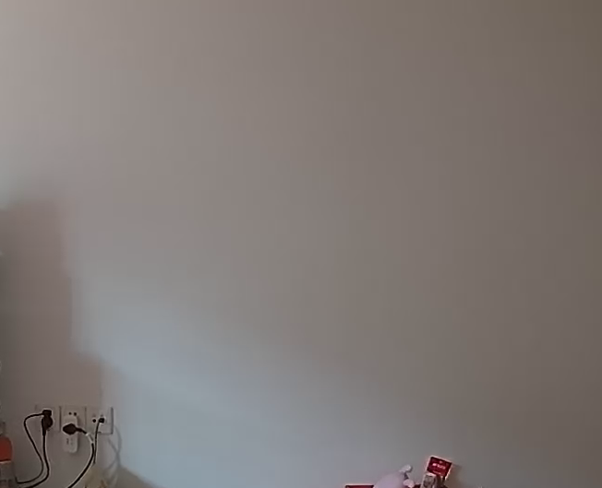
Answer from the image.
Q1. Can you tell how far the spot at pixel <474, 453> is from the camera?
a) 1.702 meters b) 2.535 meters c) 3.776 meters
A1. a

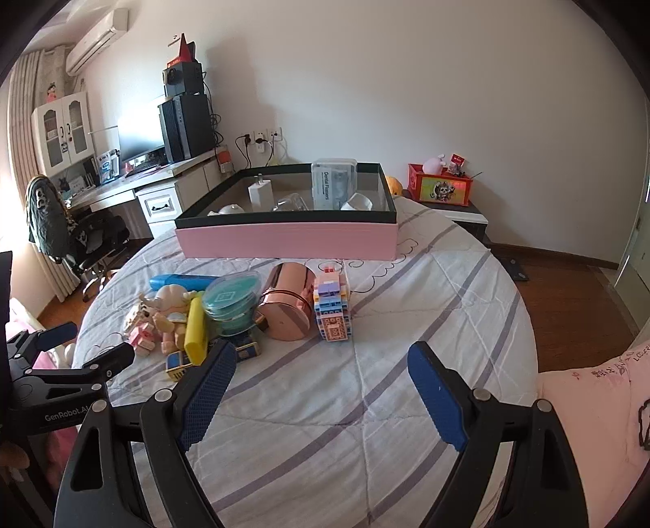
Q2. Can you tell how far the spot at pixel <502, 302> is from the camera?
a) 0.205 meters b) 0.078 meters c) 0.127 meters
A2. a

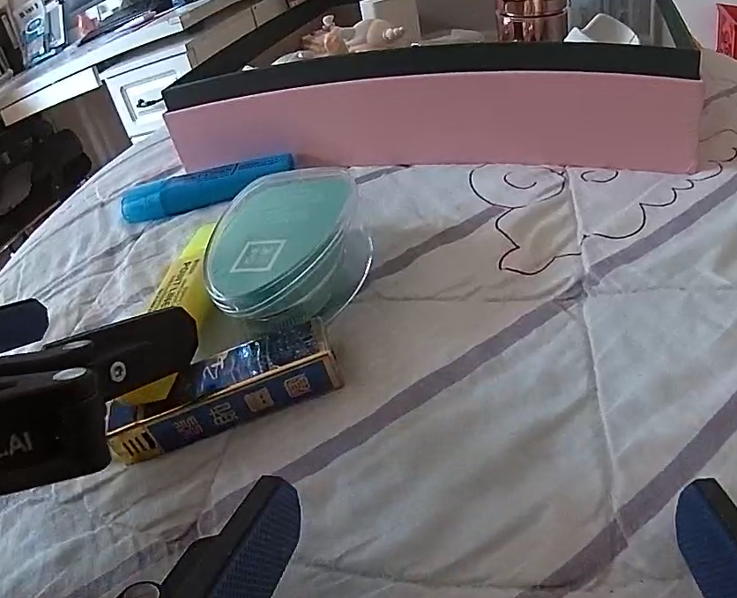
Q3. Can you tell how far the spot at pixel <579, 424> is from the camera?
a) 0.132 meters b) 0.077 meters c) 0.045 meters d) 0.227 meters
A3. a

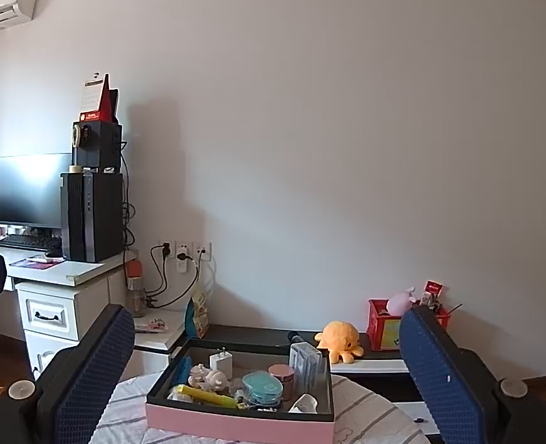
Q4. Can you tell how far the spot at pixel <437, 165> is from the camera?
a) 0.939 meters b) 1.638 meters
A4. b

